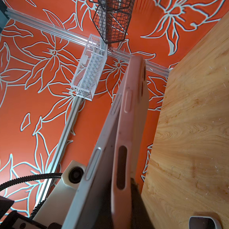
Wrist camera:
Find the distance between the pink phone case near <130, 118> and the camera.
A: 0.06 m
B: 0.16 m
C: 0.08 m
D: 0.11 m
C
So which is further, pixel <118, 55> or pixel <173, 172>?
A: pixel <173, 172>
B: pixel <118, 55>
B
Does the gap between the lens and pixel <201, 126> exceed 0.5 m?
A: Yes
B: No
B
